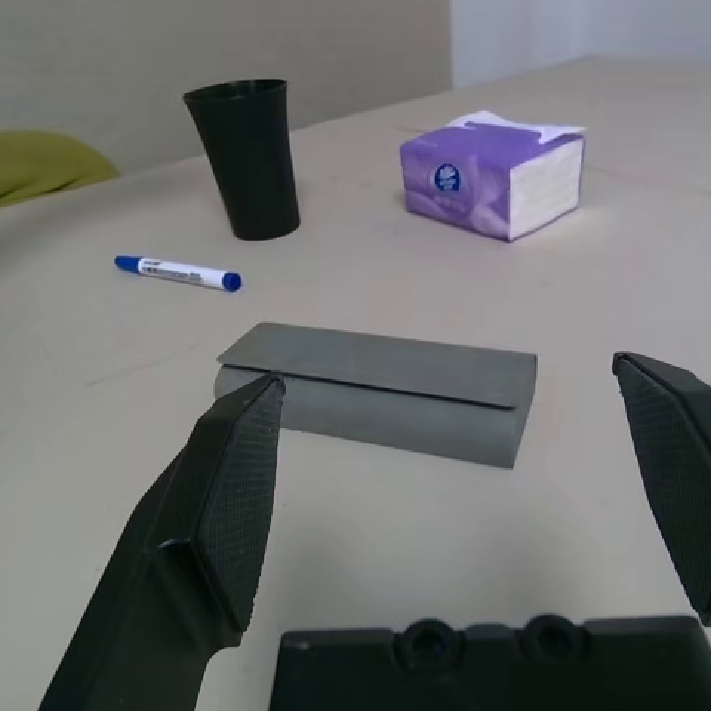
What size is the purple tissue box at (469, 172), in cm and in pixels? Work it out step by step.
Actual size: about 15.2 cm
Endpoints: (401, 161), (580, 190)
Size in pixels = sqrt((580 - 401)^2 + (190 - 161)^2) = 181 px
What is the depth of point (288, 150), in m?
0.488
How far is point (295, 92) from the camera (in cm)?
122.0
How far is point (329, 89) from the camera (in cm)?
127.5
